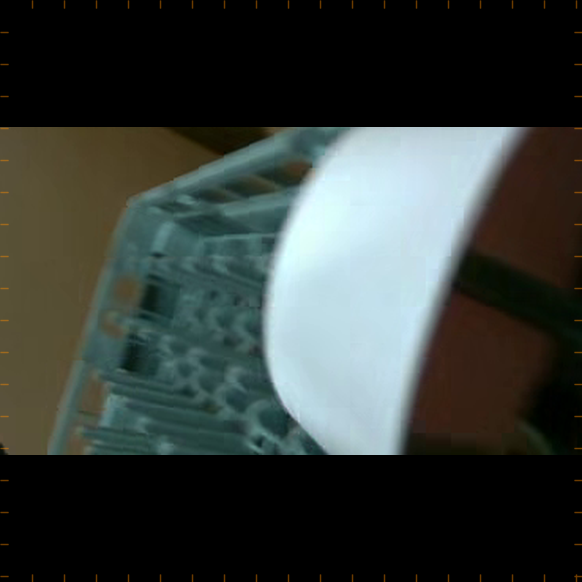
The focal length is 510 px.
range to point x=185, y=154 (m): 0.687
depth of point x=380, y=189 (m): 0.122
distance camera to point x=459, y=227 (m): 0.101
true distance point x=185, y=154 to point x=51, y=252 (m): 0.219
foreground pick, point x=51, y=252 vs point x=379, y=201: point x=379, y=201
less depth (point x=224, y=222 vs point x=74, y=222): point x=224, y=222
